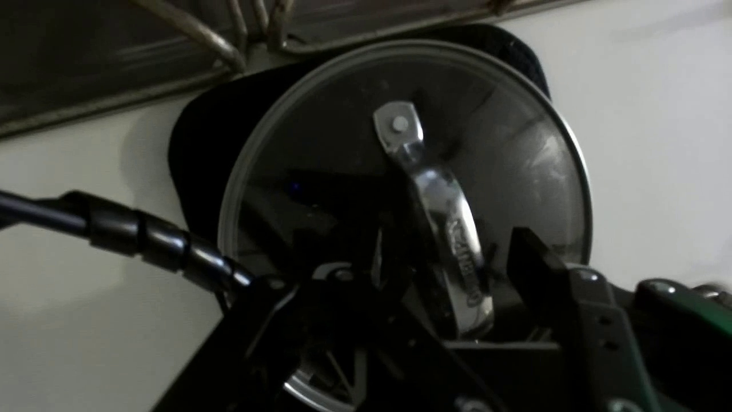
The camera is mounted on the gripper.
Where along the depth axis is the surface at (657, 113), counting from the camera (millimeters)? 226 millimeters.
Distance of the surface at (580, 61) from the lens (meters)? 0.214 meters.
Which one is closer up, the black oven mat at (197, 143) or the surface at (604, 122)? The black oven mat at (197, 143).
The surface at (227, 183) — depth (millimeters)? 174 millimeters.
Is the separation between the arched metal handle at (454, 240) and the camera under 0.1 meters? No.
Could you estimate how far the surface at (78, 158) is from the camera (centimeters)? 17.4 centimeters.
